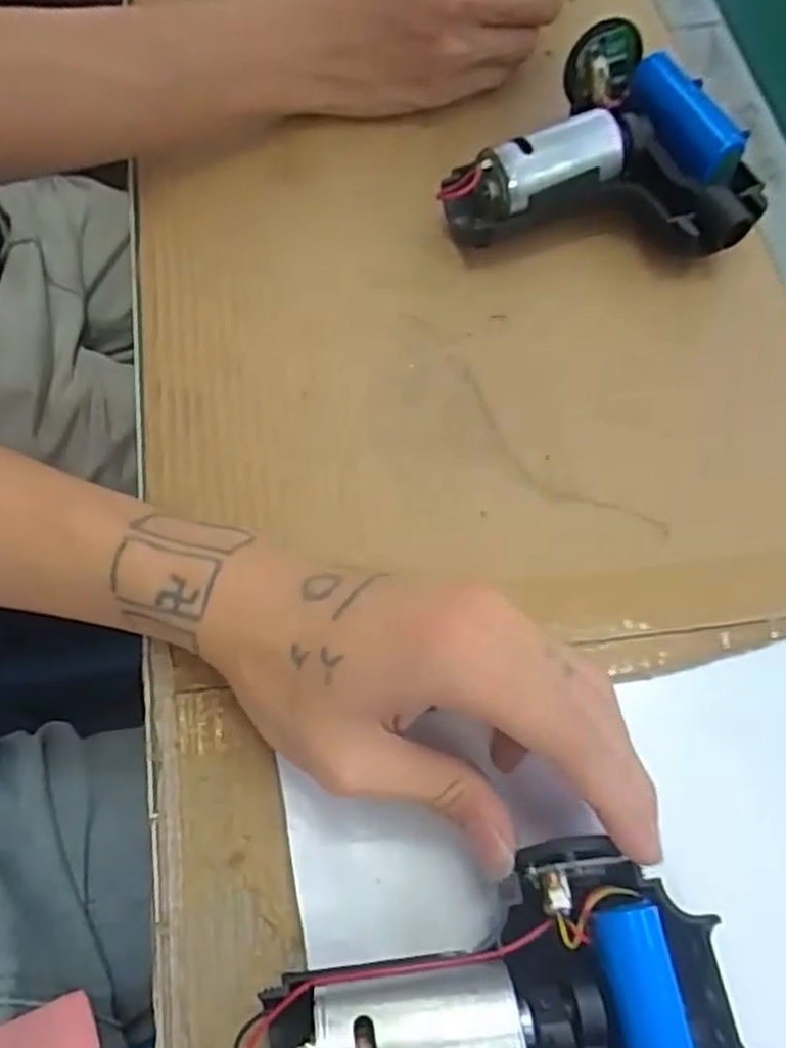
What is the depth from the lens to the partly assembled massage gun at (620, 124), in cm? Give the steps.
Edge pixels: (437, 196), (765, 193)
Actual size parallel to the image plane: about 15.6 cm
Size in the image = sqrt((765 - 437)^2 + (196 - 193)^2) = 328 px
Focal length: about 770 px
Distance = focal length * actual size / size in the image = 770 * 15.6 / 328 = 36.6 cm
